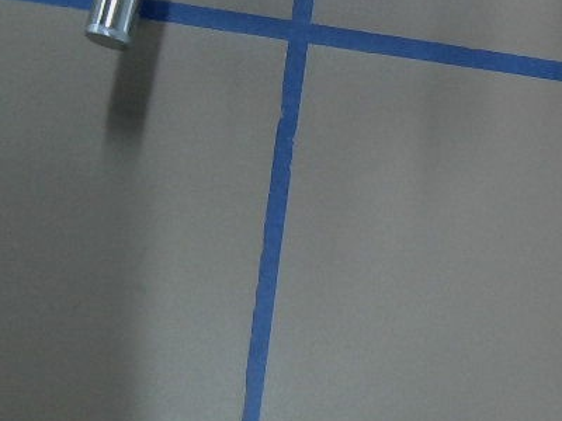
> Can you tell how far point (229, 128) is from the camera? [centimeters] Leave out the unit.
32.6
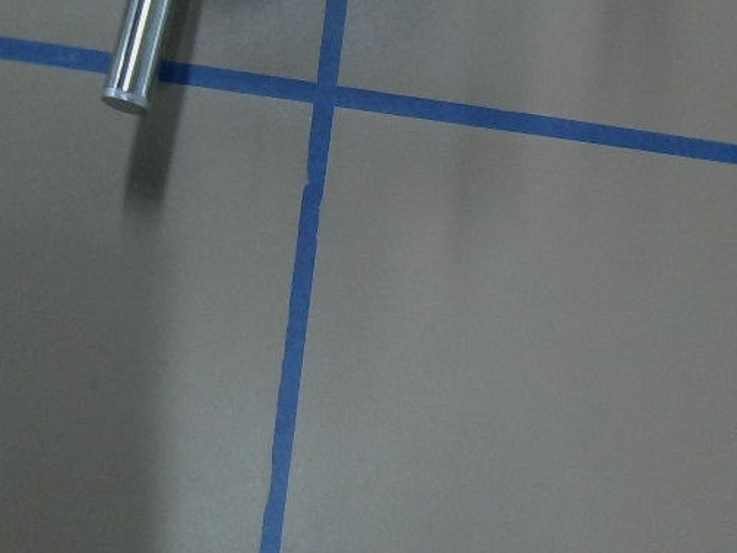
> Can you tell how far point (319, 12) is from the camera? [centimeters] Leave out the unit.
32.2
